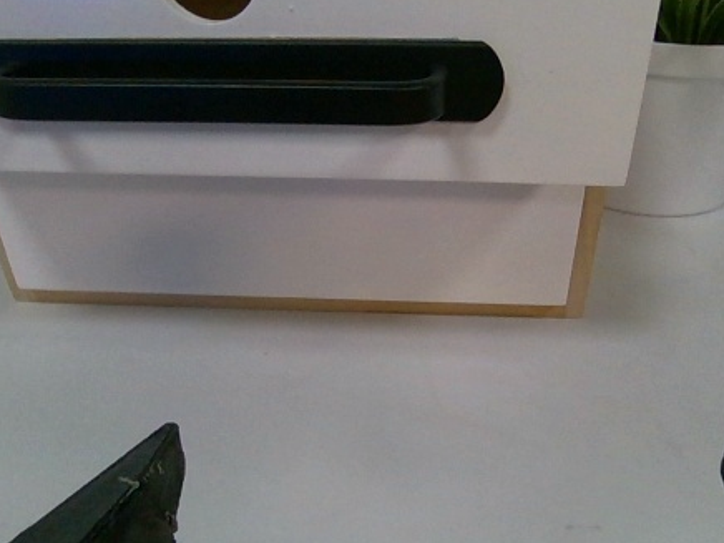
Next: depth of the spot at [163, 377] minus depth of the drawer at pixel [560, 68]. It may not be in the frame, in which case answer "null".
10.9 cm
